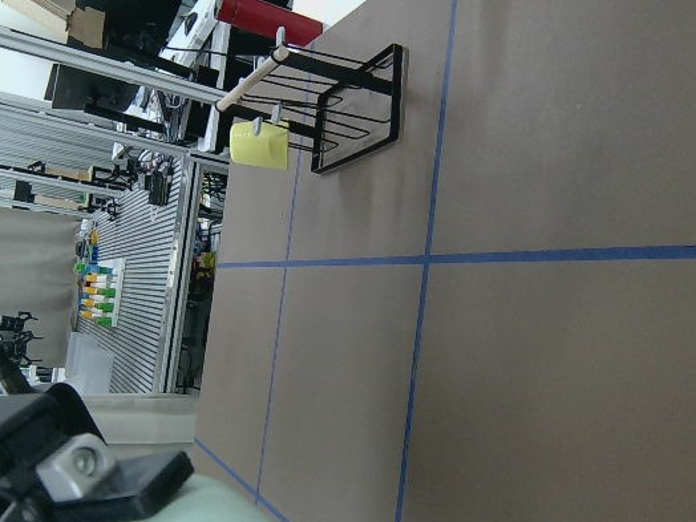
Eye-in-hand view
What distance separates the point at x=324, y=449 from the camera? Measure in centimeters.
86 cm

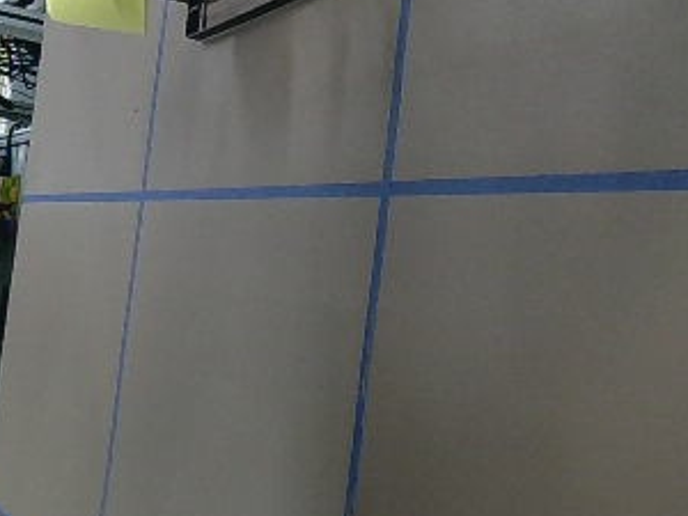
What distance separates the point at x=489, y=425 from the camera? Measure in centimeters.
62 cm

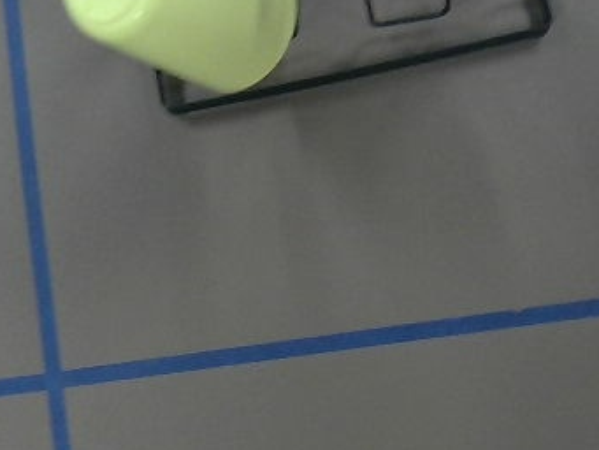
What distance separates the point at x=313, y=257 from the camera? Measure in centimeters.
47 cm

